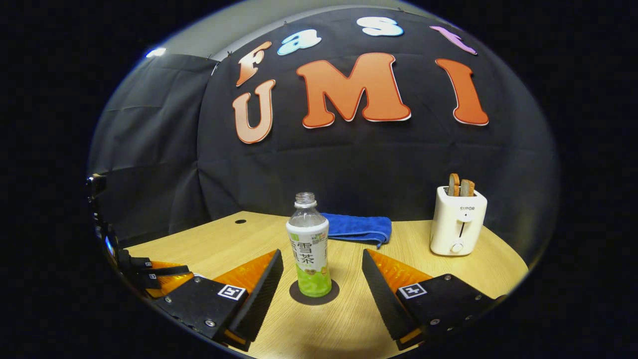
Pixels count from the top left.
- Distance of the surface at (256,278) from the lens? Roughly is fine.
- 3in.
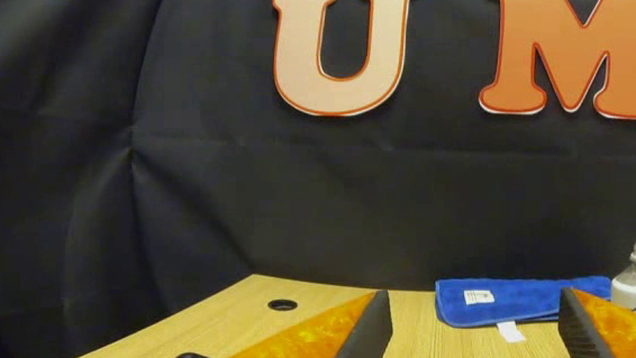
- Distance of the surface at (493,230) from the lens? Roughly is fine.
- 23in.
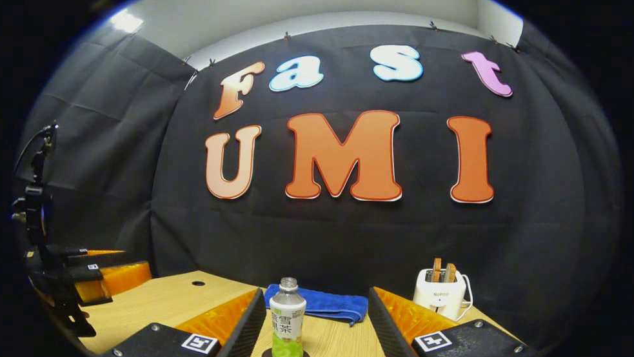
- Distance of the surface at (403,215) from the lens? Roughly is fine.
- 20in.
